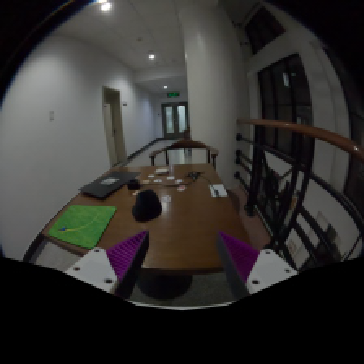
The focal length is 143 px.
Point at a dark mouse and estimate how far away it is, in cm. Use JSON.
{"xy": [148, 207], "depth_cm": 41.6}
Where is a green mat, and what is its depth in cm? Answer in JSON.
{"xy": [80, 225], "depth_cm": 36.9}
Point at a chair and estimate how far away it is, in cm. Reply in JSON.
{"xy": [189, 145], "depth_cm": 148.3}
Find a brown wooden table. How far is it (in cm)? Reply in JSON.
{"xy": [182, 228], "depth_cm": 37.3}
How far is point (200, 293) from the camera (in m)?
0.723
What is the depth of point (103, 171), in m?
2.693
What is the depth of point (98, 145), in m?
2.456
